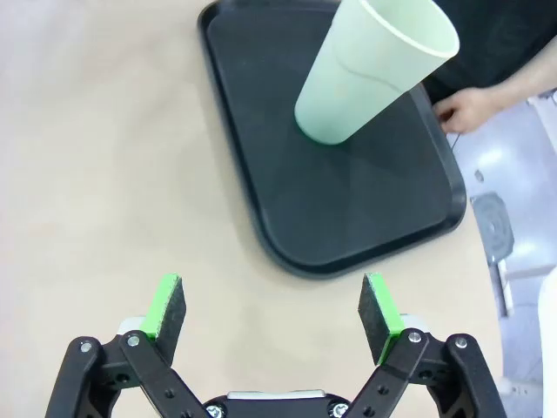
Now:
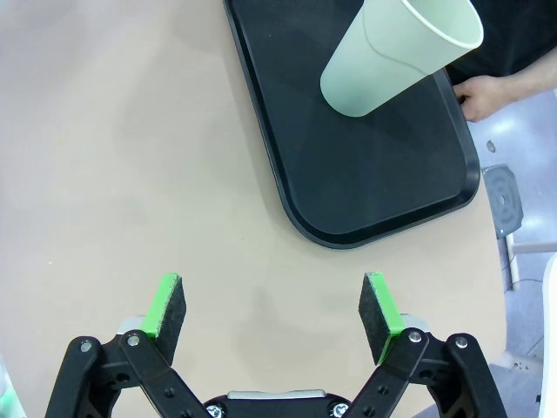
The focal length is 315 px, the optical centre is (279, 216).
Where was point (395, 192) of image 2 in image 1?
[377, 220]
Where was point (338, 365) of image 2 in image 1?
hidden
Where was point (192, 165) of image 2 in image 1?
[164, 195]
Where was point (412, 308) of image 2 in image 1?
hidden
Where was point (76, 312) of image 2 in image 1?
[45, 342]
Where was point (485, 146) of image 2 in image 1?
[473, 176]
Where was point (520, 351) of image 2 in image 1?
[517, 376]
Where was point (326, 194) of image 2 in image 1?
[304, 223]
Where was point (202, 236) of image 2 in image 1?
[173, 268]
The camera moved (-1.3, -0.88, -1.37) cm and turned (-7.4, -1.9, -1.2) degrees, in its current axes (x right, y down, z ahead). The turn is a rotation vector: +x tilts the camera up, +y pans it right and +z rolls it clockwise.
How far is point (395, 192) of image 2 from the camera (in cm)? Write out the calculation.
In image 1: (377, 220)
Lens distortion: too large to triangulate
Depth: about 31.8 cm
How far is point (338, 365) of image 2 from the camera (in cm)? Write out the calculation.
In image 1: hidden, so can't triangulate
Depth: about 28.5 cm
